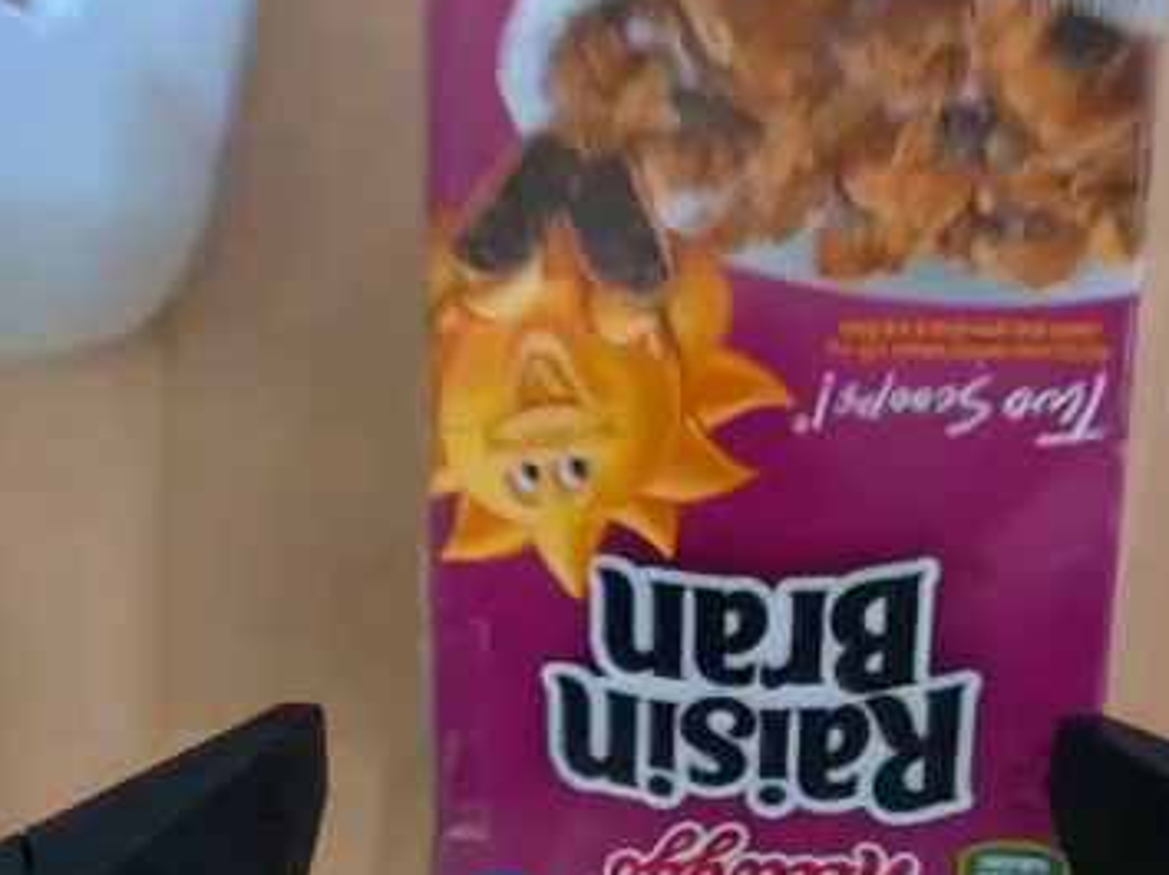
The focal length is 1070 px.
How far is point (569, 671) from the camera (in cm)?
11.1
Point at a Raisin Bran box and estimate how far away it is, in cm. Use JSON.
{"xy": [790, 460], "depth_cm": 10.7}
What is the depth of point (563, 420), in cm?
10.7
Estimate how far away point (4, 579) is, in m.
0.162
